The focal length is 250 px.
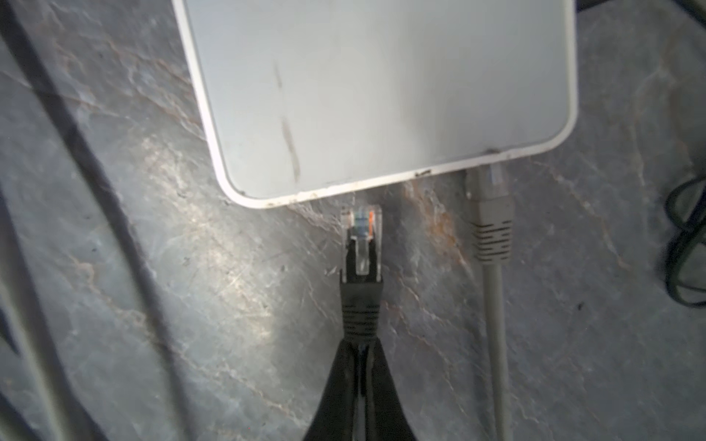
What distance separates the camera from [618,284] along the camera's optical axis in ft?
0.350

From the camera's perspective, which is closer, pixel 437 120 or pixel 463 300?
pixel 437 120

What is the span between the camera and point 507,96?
0.069m

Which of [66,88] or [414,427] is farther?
[414,427]

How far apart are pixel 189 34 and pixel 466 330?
131 millimetres

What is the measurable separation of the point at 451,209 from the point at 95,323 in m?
0.139

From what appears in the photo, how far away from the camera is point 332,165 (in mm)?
69

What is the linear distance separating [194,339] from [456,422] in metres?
0.115

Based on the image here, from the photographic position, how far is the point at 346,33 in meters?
0.064

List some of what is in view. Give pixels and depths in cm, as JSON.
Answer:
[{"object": "white switch", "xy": [381, 96], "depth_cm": 6.7}, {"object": "grey plug", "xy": [491, 214], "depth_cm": 8.3}]

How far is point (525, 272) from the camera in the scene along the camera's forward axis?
0.102 meters

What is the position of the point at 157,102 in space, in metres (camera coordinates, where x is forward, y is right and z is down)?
(0.083, -0.067, -0.034)

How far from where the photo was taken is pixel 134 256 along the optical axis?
0.089m

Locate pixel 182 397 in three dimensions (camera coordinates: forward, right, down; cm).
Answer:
(9.8, -6.9, 6.9)

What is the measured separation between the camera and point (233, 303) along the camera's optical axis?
3.70 inches

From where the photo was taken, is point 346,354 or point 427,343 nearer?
point 346,354

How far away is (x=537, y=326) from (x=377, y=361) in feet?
0.252

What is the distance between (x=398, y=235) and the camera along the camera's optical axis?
0.096 m
